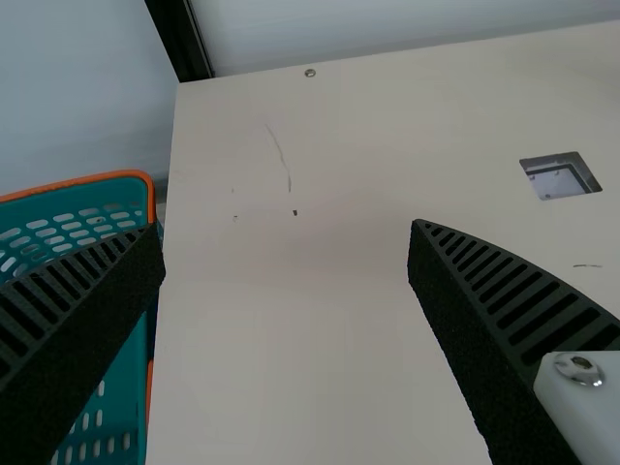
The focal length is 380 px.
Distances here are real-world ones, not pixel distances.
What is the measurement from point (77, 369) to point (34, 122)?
602 mm

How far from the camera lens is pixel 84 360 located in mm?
84

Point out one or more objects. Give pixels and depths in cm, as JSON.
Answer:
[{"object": "teal basket", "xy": [128, 378], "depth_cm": 50.3}]

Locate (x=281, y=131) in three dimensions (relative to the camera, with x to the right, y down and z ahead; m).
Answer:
(-0.032, -0.106, 0.420)

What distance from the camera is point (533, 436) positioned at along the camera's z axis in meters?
0.061

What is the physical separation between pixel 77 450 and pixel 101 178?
343mm

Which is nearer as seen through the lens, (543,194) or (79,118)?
(543,194)

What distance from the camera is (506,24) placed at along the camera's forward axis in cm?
51.2

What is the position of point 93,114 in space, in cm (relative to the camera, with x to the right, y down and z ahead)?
(-31.6, -16.3, 54.6)

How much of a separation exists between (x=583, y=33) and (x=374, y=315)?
461mm

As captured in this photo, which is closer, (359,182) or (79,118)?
(359,182)

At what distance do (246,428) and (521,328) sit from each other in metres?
0.255

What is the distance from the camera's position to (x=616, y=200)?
348 mm

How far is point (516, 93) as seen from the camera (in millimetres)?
427

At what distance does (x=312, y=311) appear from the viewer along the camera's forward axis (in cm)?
31.5

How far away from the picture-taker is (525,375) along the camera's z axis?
0.210 ft

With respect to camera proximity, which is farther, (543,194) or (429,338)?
(543,194)

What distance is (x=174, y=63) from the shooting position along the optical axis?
0.452m
